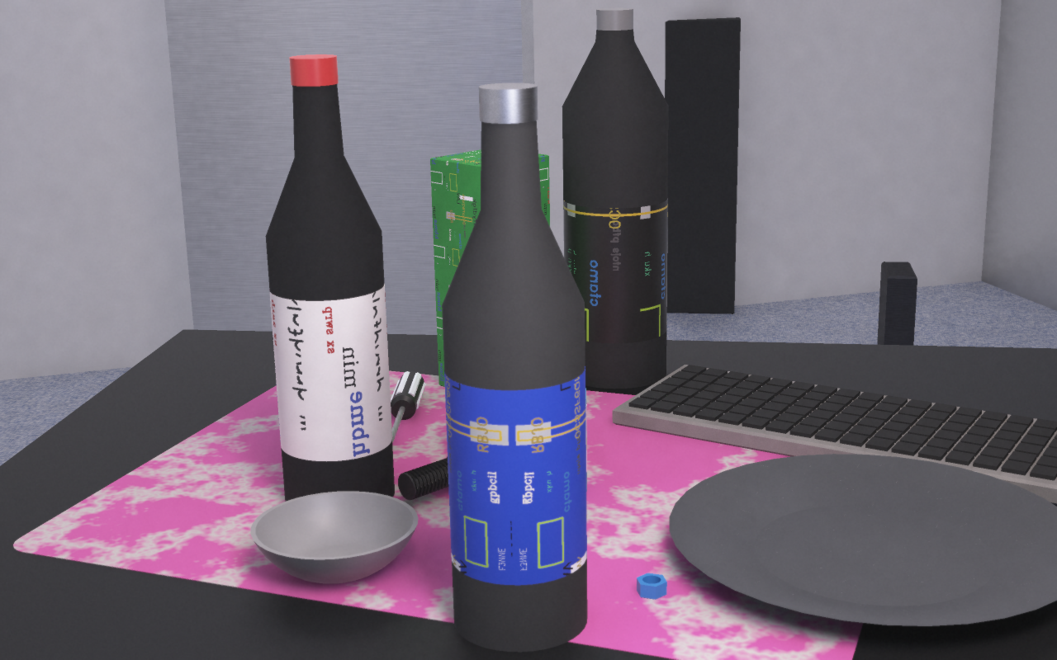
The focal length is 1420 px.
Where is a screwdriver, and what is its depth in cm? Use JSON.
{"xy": [406, 398], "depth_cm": 112.2}
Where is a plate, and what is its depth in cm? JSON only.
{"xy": [872, 539], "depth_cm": 89.0}
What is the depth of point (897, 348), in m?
1.291
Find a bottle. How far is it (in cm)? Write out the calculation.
Position in the image: (515, 403)
Endpoints: (444, 368), (585, 366)
Size in the image = sqrt((585 - 444)**2 + (368 - 366)**2) = 141 px
True size ~ 7.4 cm
Distance from the camera = focal length * true size / size in the image = 1420 * 7.4 / 141 = 74.5 cm
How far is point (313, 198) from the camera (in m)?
0.901
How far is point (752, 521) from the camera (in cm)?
91.3
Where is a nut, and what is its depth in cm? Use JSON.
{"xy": [651, 586], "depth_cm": 82.4}
